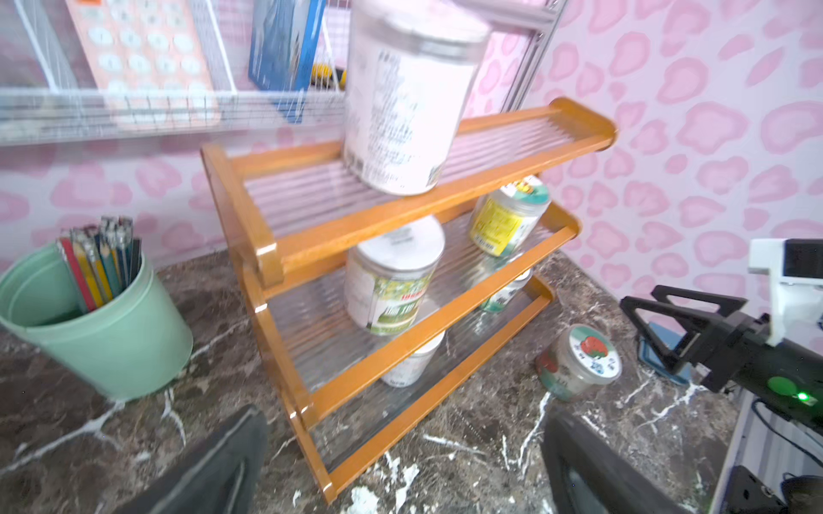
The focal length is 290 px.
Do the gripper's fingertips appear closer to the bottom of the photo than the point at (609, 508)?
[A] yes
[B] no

[B] no

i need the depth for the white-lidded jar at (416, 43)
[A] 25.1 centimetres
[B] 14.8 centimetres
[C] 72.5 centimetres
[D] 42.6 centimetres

[B] 14.8 centimetres

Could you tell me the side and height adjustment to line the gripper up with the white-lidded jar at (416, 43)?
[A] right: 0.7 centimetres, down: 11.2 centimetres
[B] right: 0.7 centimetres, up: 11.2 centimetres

[B] right: 0.7 centimetres, up: 11.2 centimetres

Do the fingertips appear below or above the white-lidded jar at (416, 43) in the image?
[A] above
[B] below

[B] below

